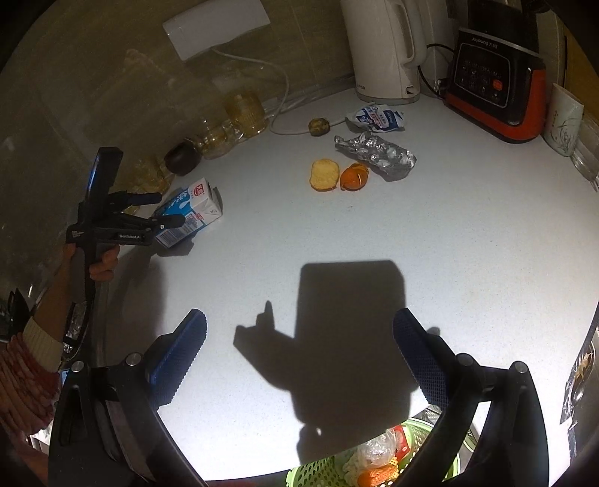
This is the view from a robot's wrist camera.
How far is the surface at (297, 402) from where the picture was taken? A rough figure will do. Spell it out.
Sixteen centimetres
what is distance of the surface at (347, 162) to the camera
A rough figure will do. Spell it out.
Thirty-one centimetres
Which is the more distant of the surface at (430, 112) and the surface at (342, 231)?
The surface at (430, 112)
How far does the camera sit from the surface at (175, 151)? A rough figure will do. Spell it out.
Forty-one centimetres
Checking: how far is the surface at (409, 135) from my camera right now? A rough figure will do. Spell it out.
Thirty-two centimetres
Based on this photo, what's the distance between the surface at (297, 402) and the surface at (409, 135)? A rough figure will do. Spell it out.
Forty centimetres
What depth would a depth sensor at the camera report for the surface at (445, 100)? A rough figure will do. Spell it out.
Thirty-four centimetres
